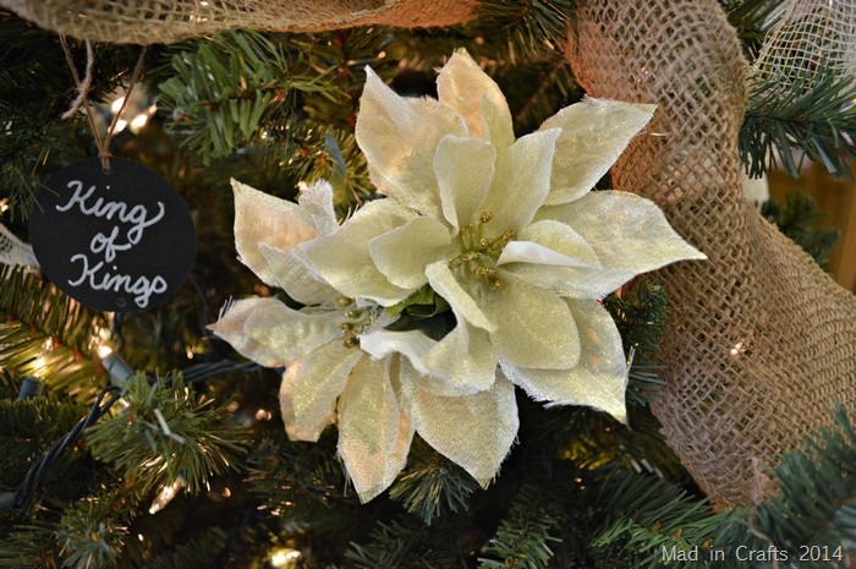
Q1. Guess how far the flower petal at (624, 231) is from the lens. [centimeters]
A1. 46.8

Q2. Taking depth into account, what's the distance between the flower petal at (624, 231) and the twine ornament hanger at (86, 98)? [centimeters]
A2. 24.2

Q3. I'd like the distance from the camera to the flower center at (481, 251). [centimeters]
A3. 48.3

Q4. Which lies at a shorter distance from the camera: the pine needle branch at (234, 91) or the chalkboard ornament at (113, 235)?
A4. pine needle branch

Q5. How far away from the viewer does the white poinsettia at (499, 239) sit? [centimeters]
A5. 48.1

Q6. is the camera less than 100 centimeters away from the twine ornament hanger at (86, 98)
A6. yes

